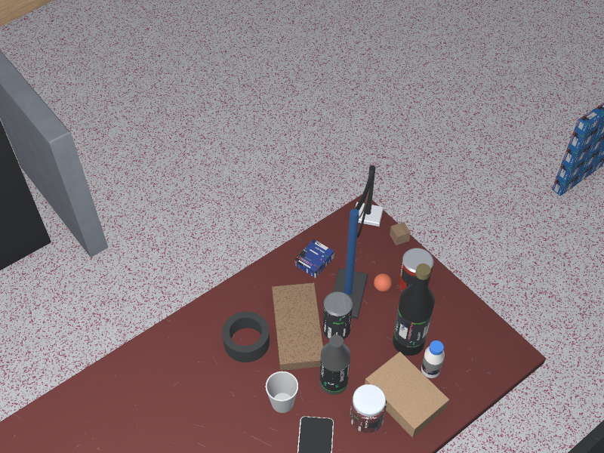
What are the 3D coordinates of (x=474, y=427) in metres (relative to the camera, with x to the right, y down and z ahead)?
(0.521, 0.608, 2.417)

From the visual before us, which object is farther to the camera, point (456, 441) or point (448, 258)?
point (448, 258)

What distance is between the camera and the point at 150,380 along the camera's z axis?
1.840 meters

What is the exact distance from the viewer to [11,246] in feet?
8.957

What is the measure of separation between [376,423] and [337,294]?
0.303 metres

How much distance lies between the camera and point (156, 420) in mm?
1779

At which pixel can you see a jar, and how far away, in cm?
(368, 408), 169.2 cm

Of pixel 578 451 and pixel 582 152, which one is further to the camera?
pixel 582 152

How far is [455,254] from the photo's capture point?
9.224ft

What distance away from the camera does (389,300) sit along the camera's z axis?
197.2 centimetres

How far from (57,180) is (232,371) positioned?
1.050 meters

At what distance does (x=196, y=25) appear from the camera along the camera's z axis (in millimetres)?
3591

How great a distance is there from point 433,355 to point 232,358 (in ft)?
1.532

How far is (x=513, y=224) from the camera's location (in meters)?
2.893

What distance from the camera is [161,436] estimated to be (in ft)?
5.764

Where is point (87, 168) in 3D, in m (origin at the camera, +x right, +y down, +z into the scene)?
(-0.823, -0.221, 3.063)

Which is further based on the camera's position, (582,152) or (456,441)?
(582,152)

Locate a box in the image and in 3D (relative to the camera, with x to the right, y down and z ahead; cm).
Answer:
[314, 258], at (3.1, 8.1, 201.2)

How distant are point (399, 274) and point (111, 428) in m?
0.784
